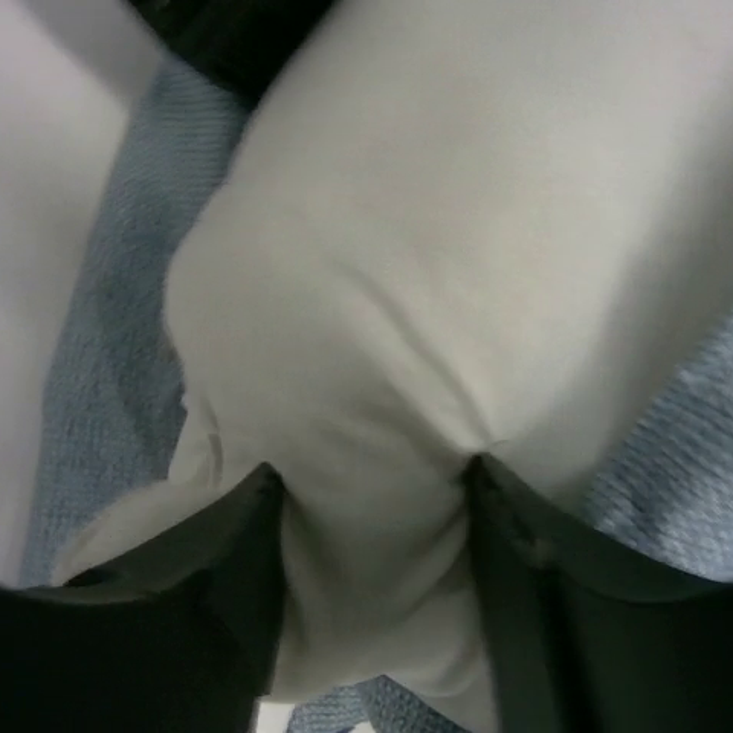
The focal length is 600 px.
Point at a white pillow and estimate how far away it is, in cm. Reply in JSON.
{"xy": [490, 209], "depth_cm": 14.7}
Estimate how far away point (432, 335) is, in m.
0.14
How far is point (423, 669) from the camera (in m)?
0.14
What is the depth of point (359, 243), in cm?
14.2
